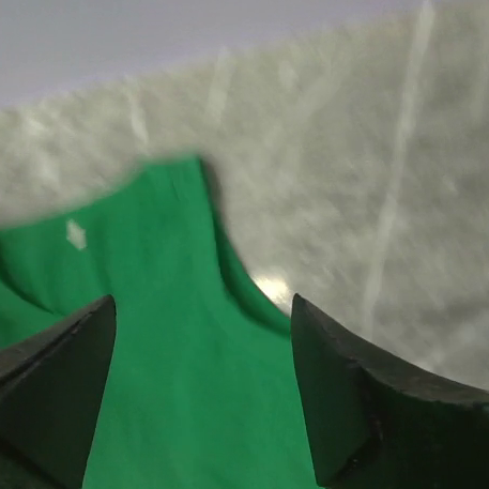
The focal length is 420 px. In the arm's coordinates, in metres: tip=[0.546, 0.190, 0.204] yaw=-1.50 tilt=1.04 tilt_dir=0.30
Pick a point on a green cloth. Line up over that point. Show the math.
Green cloth: at (201, 428)
Going straight down, the gripper lands at: (297, 306)
Offset right in the picture ≈ -0.078 m
Offset up in the picture ≈ -0.097 m
Picture right, in the arm's axes = (cos(yaw), sin(yaw)) = (cos(-1.50), sin(-1.50)) = (0.071, -0.997)
Picture up, in the arm's axes = (-sin(yaw), cos(yaw)) = (0.997, 0.071)
Move = offset right · picture right + offset up · picture up = -0.078 · (0.071, -0.997) + (-0.097) · (0.997, 0.071) = (-0.102, 0.071) m
Target = tip + move = (0.546, 0.190) + (-0.102, 0.071) = (0.444, 0.261) m
Distance to move = √((-0.102)² + 0.071²) = 0.124 m
Lined up before moving (within 0.02 m)? 0.124 ≥ 0.02, so no
